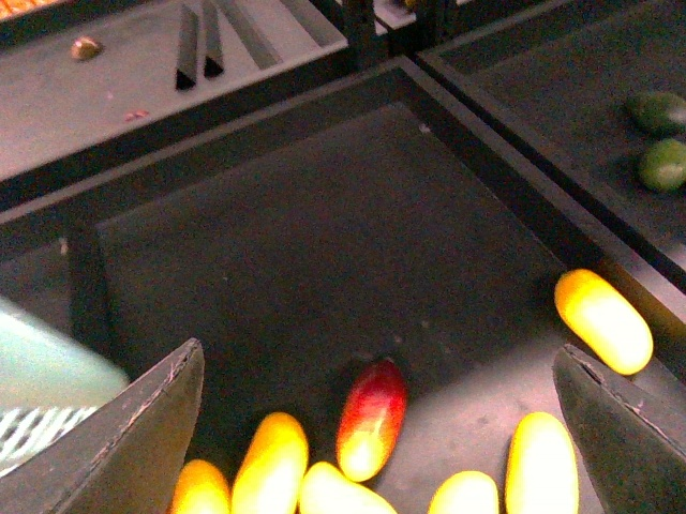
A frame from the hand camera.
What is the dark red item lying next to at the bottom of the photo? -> Some yellow, oblong items
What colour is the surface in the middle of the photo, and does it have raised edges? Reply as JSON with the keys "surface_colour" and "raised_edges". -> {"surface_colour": "black", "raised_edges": true}
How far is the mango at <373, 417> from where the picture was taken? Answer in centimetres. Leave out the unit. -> 40.7
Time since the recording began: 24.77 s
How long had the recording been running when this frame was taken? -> The recording had been running for 24.77 seconds.
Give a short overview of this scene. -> The camera looks down into a dark, divided bin or tray with smooth, oblong items that look like fruit or vegetables. Most of the items near the gripper are yellow, one is dark red, and two green ones sit in a separate section on the right. The tips of the gripper show at the bottom, and something pale and translucent is at the left edge.
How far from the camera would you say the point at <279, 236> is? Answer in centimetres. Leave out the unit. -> 64.0
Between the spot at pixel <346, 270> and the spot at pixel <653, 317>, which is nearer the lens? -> spot at pixel <653, 317>
